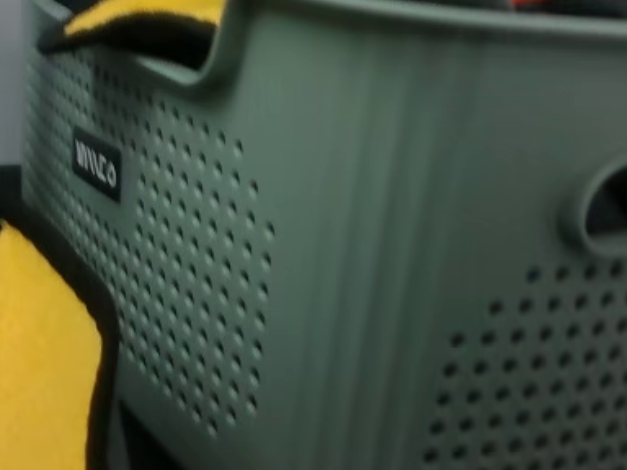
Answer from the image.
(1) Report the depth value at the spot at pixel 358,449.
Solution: 30.0 centimetres
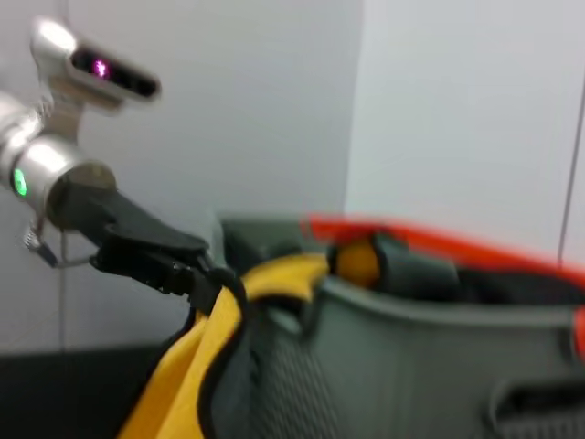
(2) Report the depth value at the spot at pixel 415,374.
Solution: 29.2 centimetres
